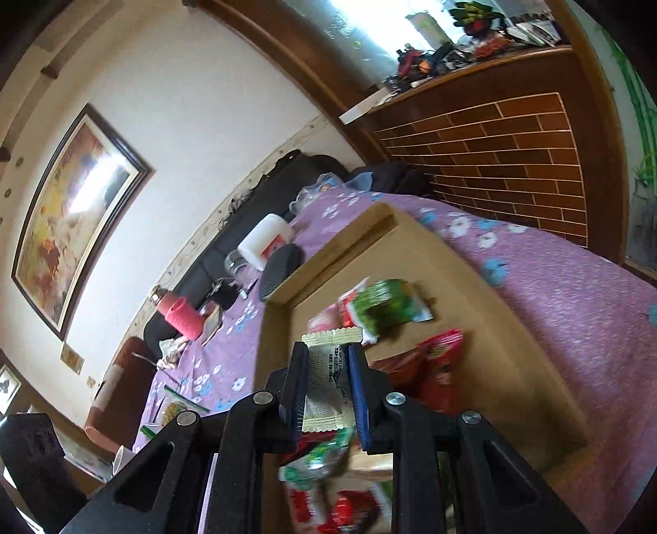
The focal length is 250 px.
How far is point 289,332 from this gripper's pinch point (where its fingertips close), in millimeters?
200

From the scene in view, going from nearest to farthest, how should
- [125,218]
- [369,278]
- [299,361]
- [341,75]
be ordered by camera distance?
[299,361] < [369,278] < [341,75] < [125,218]

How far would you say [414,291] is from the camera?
19.9 cm

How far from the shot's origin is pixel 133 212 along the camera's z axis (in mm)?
1395

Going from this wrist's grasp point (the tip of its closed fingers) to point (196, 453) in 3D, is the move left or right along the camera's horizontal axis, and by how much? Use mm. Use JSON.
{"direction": "left", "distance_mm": 40}

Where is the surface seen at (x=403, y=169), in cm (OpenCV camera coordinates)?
(37.5, -53.8, 106.5)

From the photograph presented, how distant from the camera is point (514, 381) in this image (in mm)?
109

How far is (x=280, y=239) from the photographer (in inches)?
21.08

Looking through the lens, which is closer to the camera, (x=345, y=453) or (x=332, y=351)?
(x=332, y=351)

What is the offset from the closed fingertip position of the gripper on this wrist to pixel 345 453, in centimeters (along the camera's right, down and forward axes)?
(1.3, 8.0, 1.6)

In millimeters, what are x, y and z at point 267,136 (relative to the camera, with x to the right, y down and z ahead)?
(-395, -1033, 1519)

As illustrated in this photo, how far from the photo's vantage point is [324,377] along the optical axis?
0.11 metres

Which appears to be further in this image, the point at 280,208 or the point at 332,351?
the point at 280,208

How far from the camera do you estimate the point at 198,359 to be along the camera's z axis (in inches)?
19.50

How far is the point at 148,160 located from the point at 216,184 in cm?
58.9

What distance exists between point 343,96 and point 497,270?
138.0 centimetres

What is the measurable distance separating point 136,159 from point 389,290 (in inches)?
77.31

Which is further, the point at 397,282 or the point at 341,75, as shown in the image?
the point at 341,75

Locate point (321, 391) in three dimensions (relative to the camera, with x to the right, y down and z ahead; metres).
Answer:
(-0.001, 0.049, 0.108)

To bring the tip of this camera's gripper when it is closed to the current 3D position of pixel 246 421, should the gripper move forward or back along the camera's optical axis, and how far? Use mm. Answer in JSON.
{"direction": "back", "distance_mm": 63}

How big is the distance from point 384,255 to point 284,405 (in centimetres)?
23.1

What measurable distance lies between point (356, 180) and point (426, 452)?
1330 mm

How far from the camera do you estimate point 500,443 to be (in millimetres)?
50

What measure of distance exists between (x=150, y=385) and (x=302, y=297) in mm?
1755

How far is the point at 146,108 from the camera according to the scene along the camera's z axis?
1.15 metres

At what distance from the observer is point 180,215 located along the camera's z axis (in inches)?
60.23

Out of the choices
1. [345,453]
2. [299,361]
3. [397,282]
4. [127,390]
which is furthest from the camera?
[127,390]
